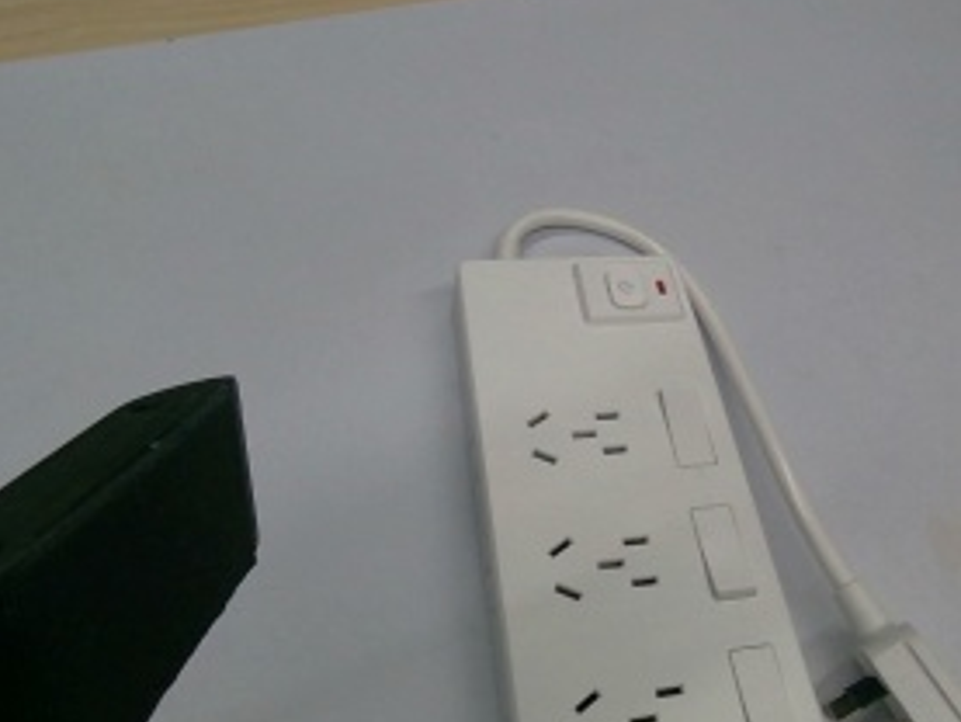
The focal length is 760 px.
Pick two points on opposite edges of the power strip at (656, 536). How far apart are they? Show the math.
Actual span ≈ 8.4 cm
Edges: (491, 556), (756, 524)
Apparent span = √((756 − 491)² + (556 − 524)²) = 267 px
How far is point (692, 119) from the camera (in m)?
0.381
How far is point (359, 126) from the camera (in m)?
0.345
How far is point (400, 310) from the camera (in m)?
0.293
